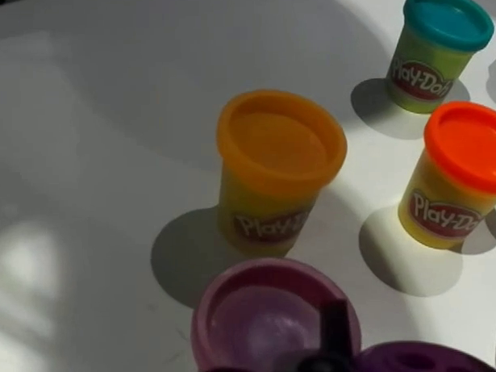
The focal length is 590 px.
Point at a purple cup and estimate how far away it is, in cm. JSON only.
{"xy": [257, 311], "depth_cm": 18.2}
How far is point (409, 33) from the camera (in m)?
0.316
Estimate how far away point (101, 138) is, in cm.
27.4
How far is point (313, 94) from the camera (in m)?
0.330
